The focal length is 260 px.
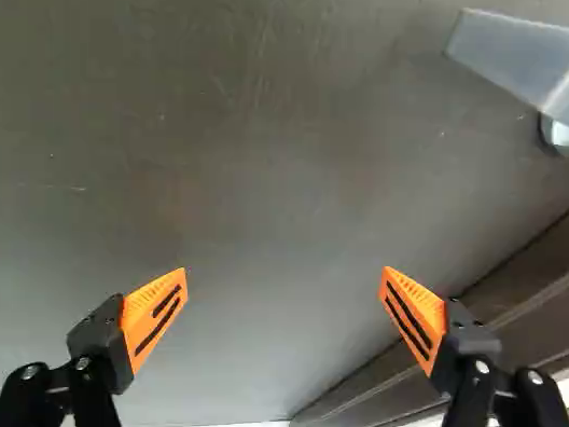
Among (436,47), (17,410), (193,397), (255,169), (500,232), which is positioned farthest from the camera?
(193,397)

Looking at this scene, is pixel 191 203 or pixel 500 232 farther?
pixel 500 232

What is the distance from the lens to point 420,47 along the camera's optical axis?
0.109 metres

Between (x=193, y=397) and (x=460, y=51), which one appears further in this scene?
(x=193, y=397)

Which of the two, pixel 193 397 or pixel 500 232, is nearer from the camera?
pixel 500 232

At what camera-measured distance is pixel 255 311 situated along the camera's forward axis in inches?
9.97

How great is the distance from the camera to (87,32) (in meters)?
0.094

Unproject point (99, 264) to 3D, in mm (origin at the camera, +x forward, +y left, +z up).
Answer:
(188, 139, -39)

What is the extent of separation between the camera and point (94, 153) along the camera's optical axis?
127mm

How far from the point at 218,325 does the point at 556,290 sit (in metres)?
0.294

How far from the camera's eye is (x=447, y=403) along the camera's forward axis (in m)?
0.281

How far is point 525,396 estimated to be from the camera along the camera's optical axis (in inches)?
3.72

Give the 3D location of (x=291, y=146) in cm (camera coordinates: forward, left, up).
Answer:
(13.4, -0.4, 3.5)

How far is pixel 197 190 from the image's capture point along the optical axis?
14.9cm

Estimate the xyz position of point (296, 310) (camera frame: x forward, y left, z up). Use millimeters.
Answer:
(258, -12, -98)

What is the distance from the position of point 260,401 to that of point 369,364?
0.887ft

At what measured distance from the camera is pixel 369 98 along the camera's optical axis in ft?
0.398

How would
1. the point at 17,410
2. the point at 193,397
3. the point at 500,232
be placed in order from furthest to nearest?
the point at 193,397 → the point at 500,232 → the point at 17,410

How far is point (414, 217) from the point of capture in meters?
0.180

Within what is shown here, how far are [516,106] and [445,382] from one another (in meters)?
0.139

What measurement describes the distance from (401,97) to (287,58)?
0.057 meters

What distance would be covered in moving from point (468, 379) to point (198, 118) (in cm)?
15.9

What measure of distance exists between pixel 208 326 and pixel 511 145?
289 millimetres
